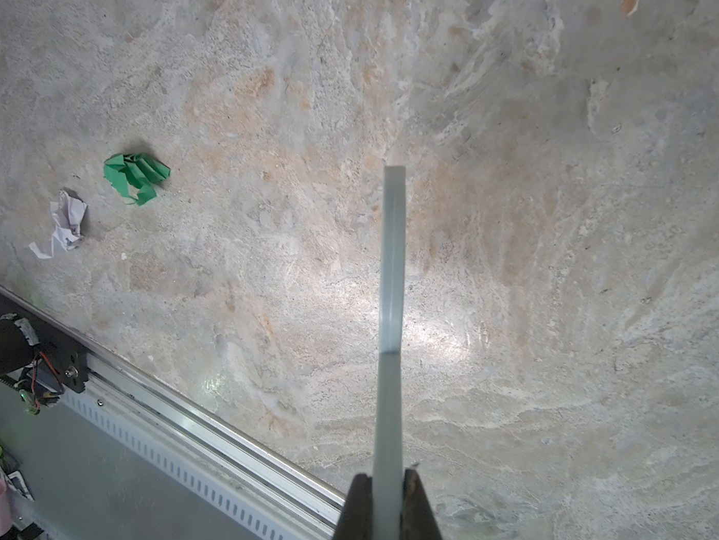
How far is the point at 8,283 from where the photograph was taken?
1.569 ft

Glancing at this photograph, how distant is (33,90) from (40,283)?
0.698 ft

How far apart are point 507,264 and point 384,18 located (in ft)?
0.535

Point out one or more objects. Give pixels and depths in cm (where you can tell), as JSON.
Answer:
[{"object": "paper scraps", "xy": [136, 176], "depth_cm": 31.7}, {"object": "table", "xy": [595, 231], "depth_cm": 20.2}, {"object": "brush", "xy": [392, 262]}]

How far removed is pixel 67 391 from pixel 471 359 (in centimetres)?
54.5

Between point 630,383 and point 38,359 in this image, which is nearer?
point 630,383

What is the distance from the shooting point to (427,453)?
288 mm

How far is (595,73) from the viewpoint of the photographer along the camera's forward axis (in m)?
0.187

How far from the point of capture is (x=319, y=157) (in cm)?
26.2

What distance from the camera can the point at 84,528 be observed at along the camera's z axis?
0.593 m

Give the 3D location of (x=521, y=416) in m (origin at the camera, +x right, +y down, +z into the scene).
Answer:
(0.122, 0.103, 0.247)

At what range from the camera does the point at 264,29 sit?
0.256 m

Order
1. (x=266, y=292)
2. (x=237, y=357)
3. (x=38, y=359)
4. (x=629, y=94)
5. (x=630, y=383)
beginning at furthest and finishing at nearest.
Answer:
(x=38, y=359) > (x=237, y=357) > (x=266, y=292) > (x=630, y=383) > (x=629, y=94)

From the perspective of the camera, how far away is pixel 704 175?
17.7 centimetres

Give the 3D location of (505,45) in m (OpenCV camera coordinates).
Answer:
(0.083, -0.118, 0.201)

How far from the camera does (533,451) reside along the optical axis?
0.818 feet

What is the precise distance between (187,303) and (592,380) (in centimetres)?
35.8
